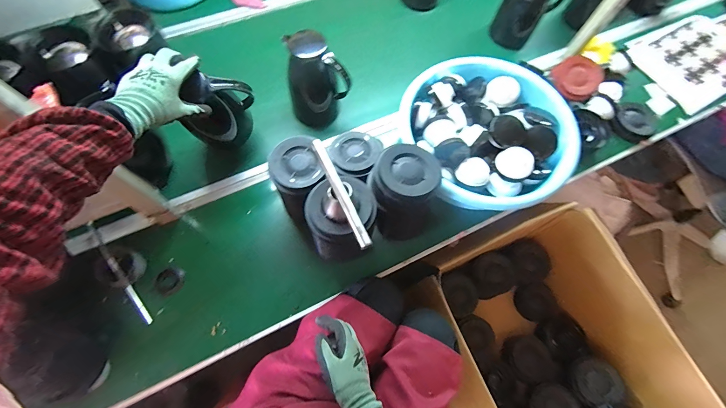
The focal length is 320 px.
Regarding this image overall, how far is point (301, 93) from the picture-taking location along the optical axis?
32.12 inches

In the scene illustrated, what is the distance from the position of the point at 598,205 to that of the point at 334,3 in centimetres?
121.6

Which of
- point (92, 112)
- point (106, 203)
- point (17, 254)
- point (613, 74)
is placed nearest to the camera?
point (17, 254)

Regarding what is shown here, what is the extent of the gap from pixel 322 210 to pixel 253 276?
10.41 inches

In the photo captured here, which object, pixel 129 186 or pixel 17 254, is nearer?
pixel 17 254

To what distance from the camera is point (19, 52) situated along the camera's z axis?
59.8 cm

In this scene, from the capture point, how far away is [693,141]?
113.0 cm

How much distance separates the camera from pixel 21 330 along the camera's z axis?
0.53 meters

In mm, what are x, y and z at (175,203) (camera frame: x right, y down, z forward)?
(-433, -1, 732)

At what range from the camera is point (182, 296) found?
663mm

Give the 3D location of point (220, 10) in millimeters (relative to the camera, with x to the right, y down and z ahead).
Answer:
(-431, -584, 959)

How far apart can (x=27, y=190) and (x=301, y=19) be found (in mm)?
901

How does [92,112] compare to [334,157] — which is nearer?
[92,112]

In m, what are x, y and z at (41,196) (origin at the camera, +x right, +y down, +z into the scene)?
(-0.323, -0.008, 0.318)

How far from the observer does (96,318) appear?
59.8 centimetres

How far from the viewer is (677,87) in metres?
0.93

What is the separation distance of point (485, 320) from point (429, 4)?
1068 millimetres

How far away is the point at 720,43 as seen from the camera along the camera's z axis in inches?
37.84

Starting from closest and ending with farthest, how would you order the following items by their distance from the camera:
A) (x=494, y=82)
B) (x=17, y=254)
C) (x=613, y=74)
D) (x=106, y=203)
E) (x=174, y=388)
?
(x=17, y=254), (x=106, y=203), (x=494, y=82), (x=613, y=74), (x=174, y=388)

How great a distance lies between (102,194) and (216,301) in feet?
0.98

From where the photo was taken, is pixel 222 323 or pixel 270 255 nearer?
pixel 222 323

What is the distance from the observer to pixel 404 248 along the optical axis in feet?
2.51

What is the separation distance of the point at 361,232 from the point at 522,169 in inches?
15.98
